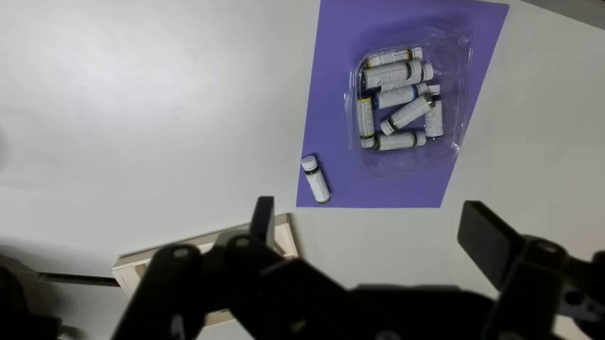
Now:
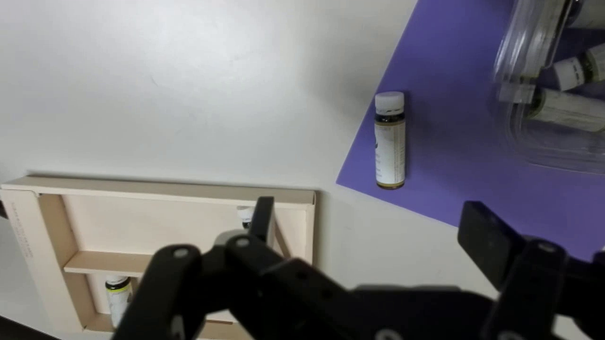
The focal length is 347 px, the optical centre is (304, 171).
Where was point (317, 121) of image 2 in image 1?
[276, 180]
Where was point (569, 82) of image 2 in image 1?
[387, 132]
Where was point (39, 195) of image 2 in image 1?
[135, 267]
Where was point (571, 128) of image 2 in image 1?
[400, 147]
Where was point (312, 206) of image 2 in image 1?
[287, 224]
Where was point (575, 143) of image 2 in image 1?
[406, 152]
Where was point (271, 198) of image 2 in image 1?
on the gripper
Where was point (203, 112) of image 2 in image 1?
[213, 194]
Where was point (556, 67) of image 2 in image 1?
[381, 125]
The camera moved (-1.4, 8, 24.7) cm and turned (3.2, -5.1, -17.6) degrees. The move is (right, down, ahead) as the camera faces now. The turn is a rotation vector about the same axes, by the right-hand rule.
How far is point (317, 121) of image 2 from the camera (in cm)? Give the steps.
In image 1: (276, 180)
Lens distortion: small
Corrected for the turn = (276, 180) rotated by (-3.2, 5.1, 17.6) degrees = (302, 195)
Shift in y = 195 - 121 = 74 px
Pixels from centre = 195 - 171 = 24 px
Depth = (focal length * move down - pixels from centre * move ahead) / shift = (347 * 8 - 24 * 24.7) / 74 = (2776 - 592.8) / 74 = 2183.2 / 74 = 29.5 cm
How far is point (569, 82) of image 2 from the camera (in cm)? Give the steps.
In image 1: (387, 132)
Lens distortion: small
Corrected for the turn = (387, 132) rotated by (-3.2, 5.1, 17.6) degrees = (425, 183)
Shift in x = 425 - 569 = -144 px
Pixels from centre = 425 - 304 = 121 px
Depth = (focal length * move right - pixels from centre * move ahead) / shift = (347 * (-1.4) - 121 * 24.7) / (-144) = (-485.8 - 2988.7) / (-144) = -3474.5 / (-144) = 24.1 cm
